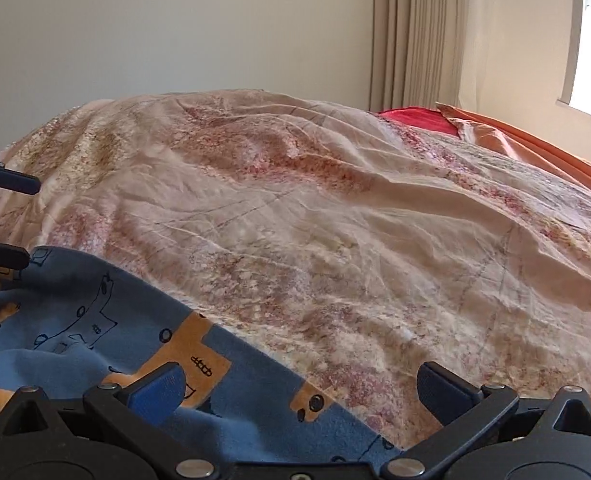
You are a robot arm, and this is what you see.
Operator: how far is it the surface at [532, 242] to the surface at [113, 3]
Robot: About 157.6cm
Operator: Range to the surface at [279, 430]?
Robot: About 14.0cm
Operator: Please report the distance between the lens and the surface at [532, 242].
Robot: About 26.0cm
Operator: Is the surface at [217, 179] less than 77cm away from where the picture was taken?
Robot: Yes
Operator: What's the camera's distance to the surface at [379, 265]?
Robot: About 25.2cm
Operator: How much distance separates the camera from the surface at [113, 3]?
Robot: About 108.0cm
